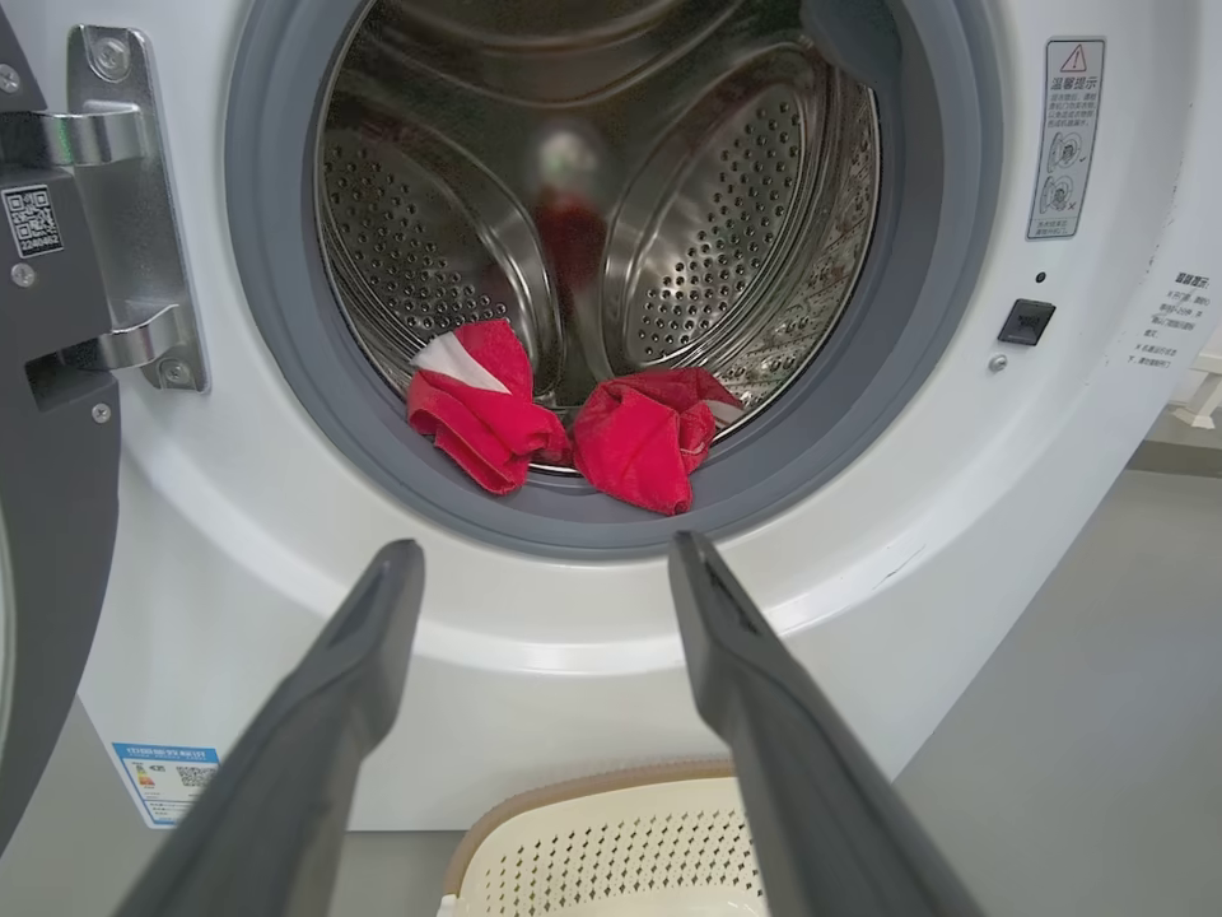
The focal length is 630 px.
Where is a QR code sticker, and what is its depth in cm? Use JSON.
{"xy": [31, 220], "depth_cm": 17.6}
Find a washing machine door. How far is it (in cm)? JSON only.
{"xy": [49, 510], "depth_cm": 20.0}
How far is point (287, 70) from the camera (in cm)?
20.3
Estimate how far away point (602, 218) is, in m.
0.54
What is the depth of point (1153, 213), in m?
0.25
